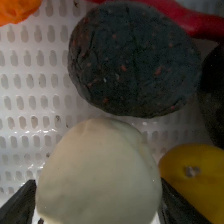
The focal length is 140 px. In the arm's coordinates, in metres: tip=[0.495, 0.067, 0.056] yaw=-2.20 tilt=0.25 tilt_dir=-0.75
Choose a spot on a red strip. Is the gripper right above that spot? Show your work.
Red strip: at (159, 3)
Where the gripper would land: (90, 154)
Gap right in the image ≈ 0.042 m
Gap up in the image ≈ 0.109 m
Image right, in the arm's axes = (cos(yaw), sin(yaw)) = (cos(-2.20), sin(-2.20)) = (-0.589, -0.808)
Image up, in the arm's axes = (-sin(yaw), cos(yaw)) = (0.808, -0.589)
Move = gap right × image right + gap up × image up = 0.042 × (-0.589, -0.808) + 0.109 × (0.808, -0.589) = (0.063, -0.098) m
New position = tip + move = (0.495, 0.067) + (0.063, -0.098) = (0.558, -0.031) m
Distance to move = √(0.063² + (-0.098)²) = 0.117 m
Lined up (within 0.02 m)? 0.117 ≥ 0.02, so no
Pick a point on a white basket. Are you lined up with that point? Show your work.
White basket: at (21, 85)
Where the gripper would land: (90, 154)
Gap right in the image ≈ -0.056 m
Gap up in the image ≈ 0.061 m
Image right, in the arm's axes = (cos(yaw), sin(yaw)) = (cos(-2.20), sin(-2.20)) = (-0.589, -0.808)
Image up, in the arm's axes = (-sin(yaw), cos(yaw)) = (0.808, -0.589)
Move = gap right × image right + gap up × image up = -0.056 × (-0.589, -0.808) + 0.061 × (0.808, -0.589) = (0.082, 0.009) m
New position = tip + move = (0.495, 0.067) + (0.082, 0.009) = (0.577, 0.076) m
Distance to move = √(0.082² + 0.009²) = 0.082 m
Lined up (within 0.02 m)? 0.082 ≥ 0.02, so no
